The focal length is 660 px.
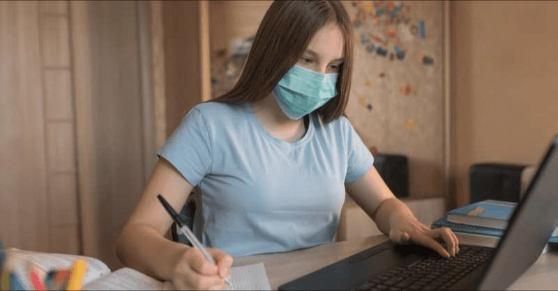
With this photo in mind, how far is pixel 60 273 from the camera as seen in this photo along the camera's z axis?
0.96m

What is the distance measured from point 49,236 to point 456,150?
2.37m

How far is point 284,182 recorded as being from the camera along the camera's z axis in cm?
157

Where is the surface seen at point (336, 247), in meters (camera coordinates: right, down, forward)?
(0.13, 0.23, 1.47)

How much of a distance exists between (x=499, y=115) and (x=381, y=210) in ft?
7.37

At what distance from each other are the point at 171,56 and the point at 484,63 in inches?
69.6

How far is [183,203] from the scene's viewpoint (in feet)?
4.83

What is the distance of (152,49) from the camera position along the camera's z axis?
12.6ft

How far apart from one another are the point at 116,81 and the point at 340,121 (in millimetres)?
2325

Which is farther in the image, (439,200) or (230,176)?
(439,200)

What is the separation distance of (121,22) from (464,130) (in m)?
2.08

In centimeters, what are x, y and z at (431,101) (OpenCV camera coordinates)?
(89, -26, 388)

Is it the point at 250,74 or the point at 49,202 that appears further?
the point at 49,202

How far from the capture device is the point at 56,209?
3592mm

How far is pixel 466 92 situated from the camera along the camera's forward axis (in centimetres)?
385

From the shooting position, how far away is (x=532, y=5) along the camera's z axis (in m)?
3.44

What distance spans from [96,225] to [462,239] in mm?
2652

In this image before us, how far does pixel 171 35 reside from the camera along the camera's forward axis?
377cm

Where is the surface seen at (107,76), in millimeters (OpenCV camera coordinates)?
(-968, -392, 3752)

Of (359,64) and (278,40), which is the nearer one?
(278,40)

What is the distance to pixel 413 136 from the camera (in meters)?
3.87
